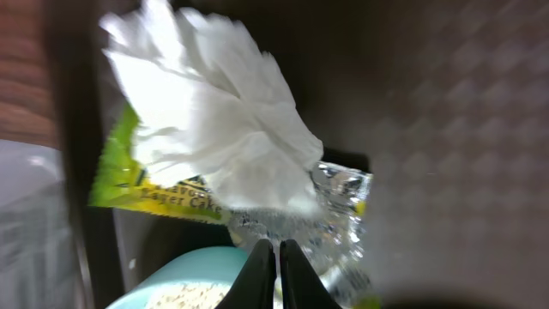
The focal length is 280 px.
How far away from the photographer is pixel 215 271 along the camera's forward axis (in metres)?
0.111

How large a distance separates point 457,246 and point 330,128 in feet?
0.314

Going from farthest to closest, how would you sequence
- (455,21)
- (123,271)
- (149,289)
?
(123,271) → (455,21) → (149,289)

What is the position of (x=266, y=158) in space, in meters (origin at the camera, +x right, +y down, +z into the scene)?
(-0.004, 0.001, 0.114)

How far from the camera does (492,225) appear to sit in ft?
0.478

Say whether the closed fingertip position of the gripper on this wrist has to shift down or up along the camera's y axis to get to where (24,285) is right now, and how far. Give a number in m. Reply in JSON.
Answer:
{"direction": "down", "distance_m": 0.022}

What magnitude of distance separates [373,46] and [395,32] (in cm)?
1.1

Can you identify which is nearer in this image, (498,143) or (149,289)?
(149,289)

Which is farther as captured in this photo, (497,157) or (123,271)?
(123,271)

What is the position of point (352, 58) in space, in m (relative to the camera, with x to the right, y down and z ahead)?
(0.036, -0.045, 0.131)

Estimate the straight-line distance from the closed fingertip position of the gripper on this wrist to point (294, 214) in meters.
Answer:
0.033

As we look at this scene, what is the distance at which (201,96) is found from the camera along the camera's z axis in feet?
0.354

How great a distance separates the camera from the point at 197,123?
0.357ft

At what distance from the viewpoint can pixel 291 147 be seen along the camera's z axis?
0.385 feet

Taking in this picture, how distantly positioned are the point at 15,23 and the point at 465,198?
241 millimetres

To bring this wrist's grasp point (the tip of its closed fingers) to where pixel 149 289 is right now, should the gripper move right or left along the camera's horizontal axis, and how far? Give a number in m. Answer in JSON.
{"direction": "left", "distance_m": 0.046}

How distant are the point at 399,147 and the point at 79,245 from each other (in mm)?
170

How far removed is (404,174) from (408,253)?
46 mm

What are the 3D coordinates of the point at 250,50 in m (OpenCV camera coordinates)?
(-0.011, -0.042, 0.113)

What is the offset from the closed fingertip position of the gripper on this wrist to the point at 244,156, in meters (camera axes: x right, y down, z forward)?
(-0.012, -0.033, 0.017)

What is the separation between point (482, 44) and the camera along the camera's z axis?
0.127 metres

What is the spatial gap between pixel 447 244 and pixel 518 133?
0.066 metres

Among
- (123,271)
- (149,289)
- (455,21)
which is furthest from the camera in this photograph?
(123,271)

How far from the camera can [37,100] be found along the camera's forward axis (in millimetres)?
141

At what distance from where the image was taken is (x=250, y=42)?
11.3 centimetres

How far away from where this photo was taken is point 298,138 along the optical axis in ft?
0.387
